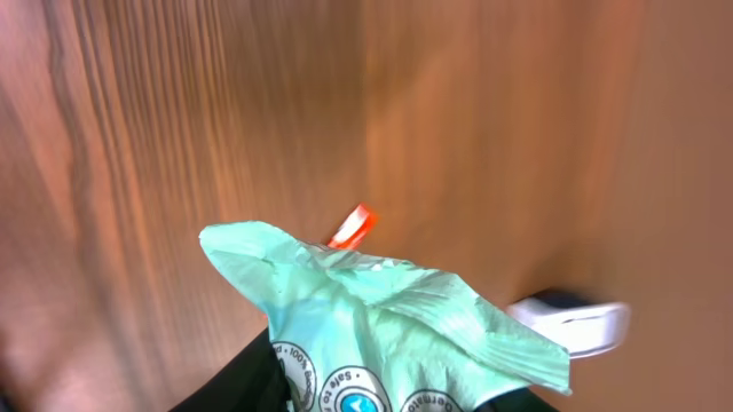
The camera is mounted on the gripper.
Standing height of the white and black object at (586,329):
0.092 m
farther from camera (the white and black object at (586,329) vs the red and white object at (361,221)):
the white and black object
